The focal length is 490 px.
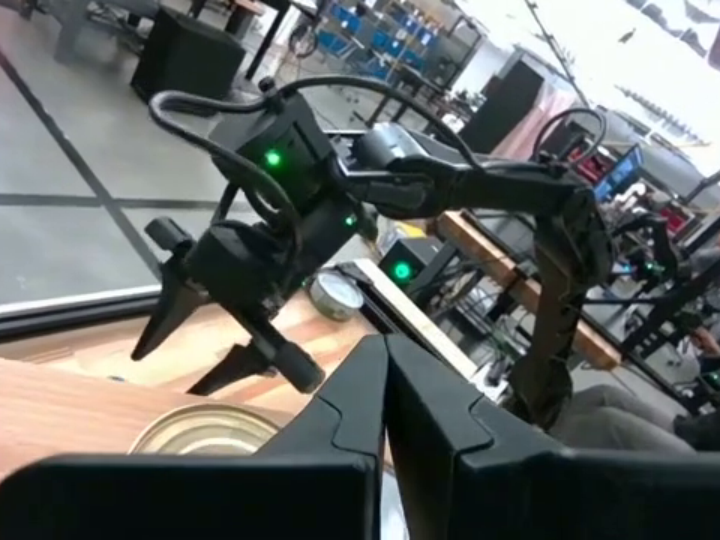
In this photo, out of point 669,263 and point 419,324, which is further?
point 669,263

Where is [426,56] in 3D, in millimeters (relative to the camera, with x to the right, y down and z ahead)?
(594, -1921, 4389)

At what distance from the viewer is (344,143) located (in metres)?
0.38

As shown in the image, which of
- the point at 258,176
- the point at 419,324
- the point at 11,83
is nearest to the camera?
the point at 258,176

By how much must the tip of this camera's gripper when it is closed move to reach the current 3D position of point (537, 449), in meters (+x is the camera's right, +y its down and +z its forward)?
(0.014, 0.001, -0.053)

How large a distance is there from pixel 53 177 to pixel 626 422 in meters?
2.56

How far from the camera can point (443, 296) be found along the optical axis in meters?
2.50

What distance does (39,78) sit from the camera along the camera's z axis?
257.7 centimetres

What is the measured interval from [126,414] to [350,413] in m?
0.41

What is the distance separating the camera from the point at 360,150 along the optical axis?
1.230 ft

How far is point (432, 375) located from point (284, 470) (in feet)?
0.17

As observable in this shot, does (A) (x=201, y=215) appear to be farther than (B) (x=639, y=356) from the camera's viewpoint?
Yes

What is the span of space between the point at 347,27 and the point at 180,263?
180.66 inches

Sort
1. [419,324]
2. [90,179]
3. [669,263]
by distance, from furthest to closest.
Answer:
1. [90,179]
2. [669,263]
3. [419,324]

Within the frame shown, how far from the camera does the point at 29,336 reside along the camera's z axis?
425 millimetres

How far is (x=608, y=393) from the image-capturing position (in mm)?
2079

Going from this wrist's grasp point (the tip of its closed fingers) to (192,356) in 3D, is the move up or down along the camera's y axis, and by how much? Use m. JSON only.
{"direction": "down", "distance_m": 0.073}

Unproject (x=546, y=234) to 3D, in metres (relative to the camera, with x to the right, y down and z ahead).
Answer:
(0.195, -0.037, 0.515)

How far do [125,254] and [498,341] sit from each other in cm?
190.7

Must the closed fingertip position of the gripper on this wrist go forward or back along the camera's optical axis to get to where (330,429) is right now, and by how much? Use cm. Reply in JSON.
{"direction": "back", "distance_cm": 4.6}

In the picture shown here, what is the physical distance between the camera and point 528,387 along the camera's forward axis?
690 millimetres

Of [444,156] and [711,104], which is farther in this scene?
[711,104]

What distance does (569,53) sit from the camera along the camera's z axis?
423.4cm

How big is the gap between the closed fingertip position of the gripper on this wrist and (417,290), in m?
1.90

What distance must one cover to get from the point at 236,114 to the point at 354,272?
55.5 centimetres

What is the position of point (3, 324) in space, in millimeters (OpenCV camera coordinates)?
(-312, 48, 410)

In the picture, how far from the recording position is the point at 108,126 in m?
2.60
